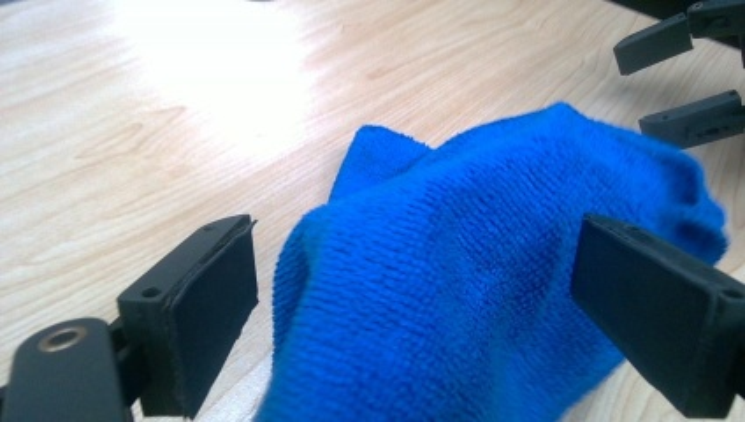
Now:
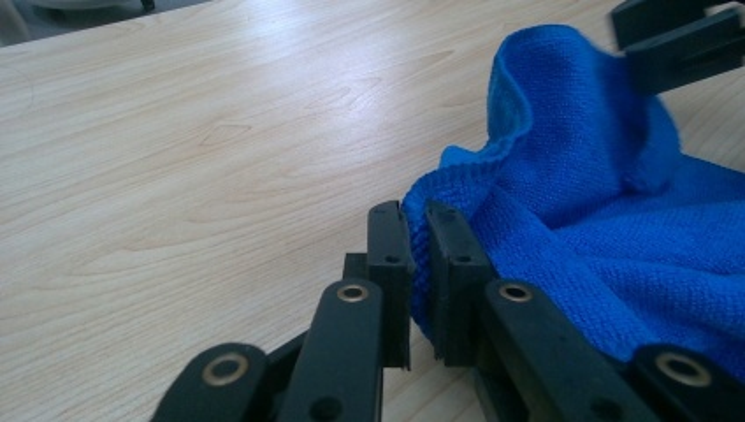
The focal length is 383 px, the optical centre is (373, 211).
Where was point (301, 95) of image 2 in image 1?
[73, 141]
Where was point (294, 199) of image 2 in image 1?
[33, 296]
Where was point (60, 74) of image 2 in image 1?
out of view
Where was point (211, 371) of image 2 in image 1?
on the gripper
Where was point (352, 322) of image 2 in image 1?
on the gripper
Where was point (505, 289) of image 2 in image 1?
on the gripper
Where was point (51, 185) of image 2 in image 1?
out of view
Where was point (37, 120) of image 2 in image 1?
out of view
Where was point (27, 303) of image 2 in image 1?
out of view
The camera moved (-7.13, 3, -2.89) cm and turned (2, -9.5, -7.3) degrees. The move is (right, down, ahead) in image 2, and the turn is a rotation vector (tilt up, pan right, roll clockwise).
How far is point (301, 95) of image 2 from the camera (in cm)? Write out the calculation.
Match in image 1: (73, 141)
Lens distortion: small
Without the rotation = (73, 141) rotated by (-2, 9.5, 7.3) degrees = (175, 131)
Shift in x = 175 - 301 = -126 px
Pixels from centre = 175 - 373 = -198 px
Depth = (focal length * move right - pixels from centre * move ahead) / shift = (383 * (-7.13) - (-198) * (-2.89)) / (-126) = (-2730.79 - 572.22) / (-126) = -3303.01 / (-126) = 26.2 cm
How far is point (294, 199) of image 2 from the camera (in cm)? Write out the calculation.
Match in image 1: (33, 296)
Lens distortion: small
Without the rotation = (33, 296) rotated by (-2, 9.5, 7.3) degrees = (124, 264)
Shift in x = 124 - 294 = -170 px
Pixels from centre = 124 - 373 = -249 px
Depth = (focal length * move right - pixels from centre * move ahead) / shift = (383 * (-7.13) - (-249) * (-2.89)) / (-170) = (-2730.79 - 719.61) / (-170) = -3450.4 / (-170) = 20.3 cm
